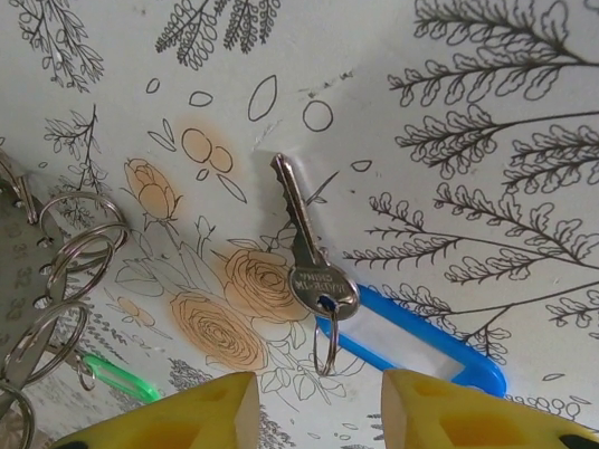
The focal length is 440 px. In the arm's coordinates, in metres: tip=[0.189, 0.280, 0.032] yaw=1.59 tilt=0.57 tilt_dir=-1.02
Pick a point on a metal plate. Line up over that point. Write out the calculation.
Metal plate: pixel (1, 259)
Going straight down, the gripper lands at: (360, 324)
Gap right in the picture ≈ -0.093 m
Gap up in the picture ≈ 0.005 m
Picture right, in the arm's axes = (cos(yaw), sin(yaw)) = (cos(1.59), sin(1.59)) = (-0.019, 1.000)
Picture up, in the arm's axes = (-sin(yaw), cos(yaw)) = (-1.000, -0.019)
Move = gap right * picture right + gap up * picture up = -0.093 * (-0.019, 1.000) + 0.005 * (-1.000, -0.019) = (-0.003, -0.093) m
New position = tip + move = (0.189, 0.280) + (-0.003, -0.093) = (0.186, 0.187) m
Distance to move = sqrt((-0.003)^2 + (-0.093)^2) = 0.093 m
Lined up before the move (within 0.02 m)? 0.093 >= 0.02, so no
